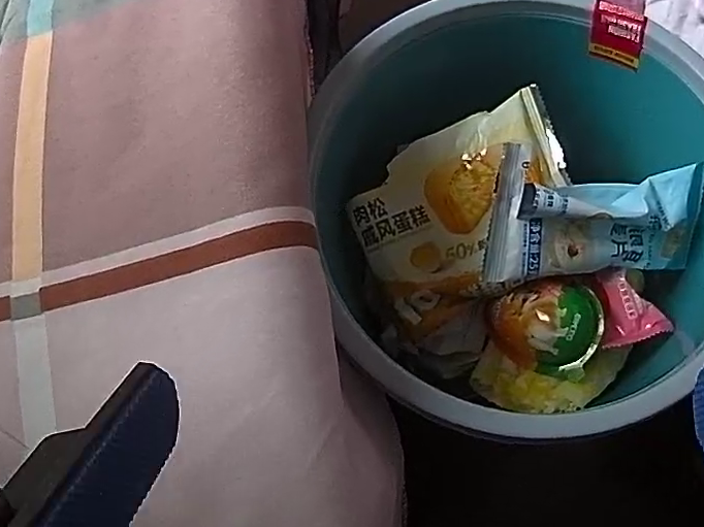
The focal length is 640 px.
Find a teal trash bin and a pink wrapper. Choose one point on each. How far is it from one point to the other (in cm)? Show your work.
Teal trash bin: pixel (444, 63), depth ≈ 35.3 cm
Pink wrapper: pixel (633, 319), depth ≈ 33.4 cm
Gap across the image ≈ 17.7 cm
Depth gap = 35.3 - 33.4 = 1.9 cm
Distance = √(gap across the image² + depth gap²) = √(17.7² + 1.9²) = 17.8 cm
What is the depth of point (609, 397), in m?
0.330
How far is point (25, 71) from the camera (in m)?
0.256
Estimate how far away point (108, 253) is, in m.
0.217
